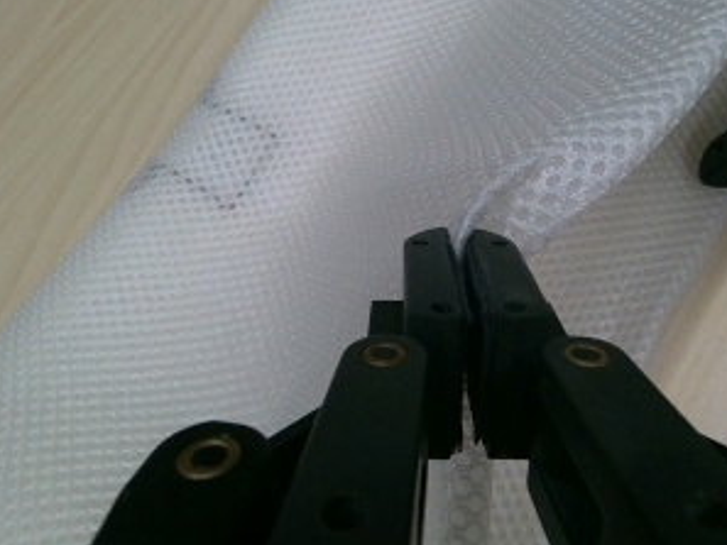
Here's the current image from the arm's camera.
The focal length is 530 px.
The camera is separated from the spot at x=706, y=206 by 6.6in.
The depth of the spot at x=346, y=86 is 7.8in.
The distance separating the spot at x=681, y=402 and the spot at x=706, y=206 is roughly 2.6in.
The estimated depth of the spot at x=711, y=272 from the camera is 6.4in.
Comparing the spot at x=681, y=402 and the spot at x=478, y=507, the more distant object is the spot at x=681, y=402.
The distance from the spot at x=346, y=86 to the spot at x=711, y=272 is 5.6in.
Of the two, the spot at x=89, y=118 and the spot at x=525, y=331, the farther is the spot at x=89, y=118.
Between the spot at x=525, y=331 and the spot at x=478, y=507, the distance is 1.5in.
